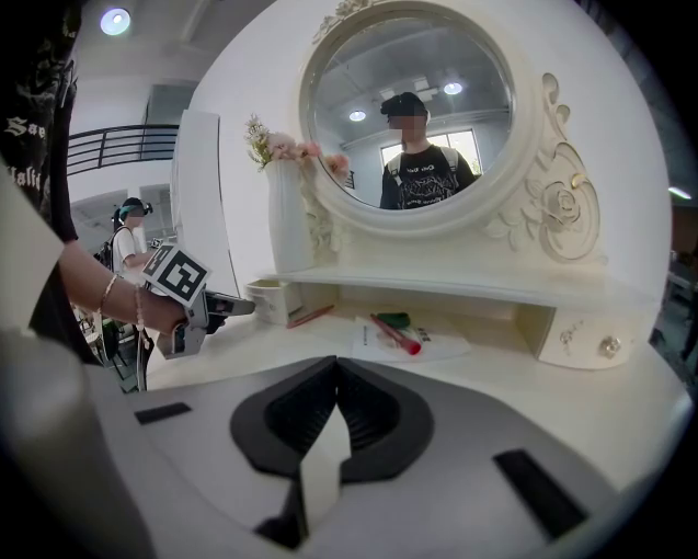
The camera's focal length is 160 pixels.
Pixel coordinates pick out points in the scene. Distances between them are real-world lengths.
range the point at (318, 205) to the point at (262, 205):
345 mm
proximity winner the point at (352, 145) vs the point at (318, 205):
The point at (318, 205)
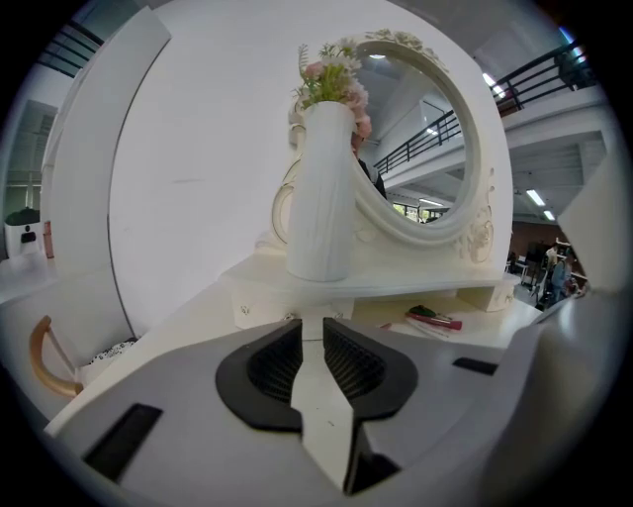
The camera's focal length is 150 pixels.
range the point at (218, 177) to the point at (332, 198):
286 mm
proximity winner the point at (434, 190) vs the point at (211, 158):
The point at (211, 158)
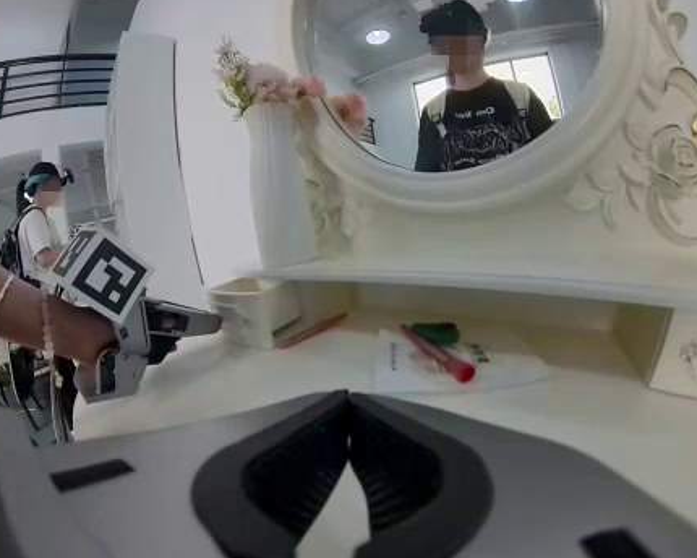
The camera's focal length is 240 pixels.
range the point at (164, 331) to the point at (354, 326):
232 mm
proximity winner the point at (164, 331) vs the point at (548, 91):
The point at (164, 331)
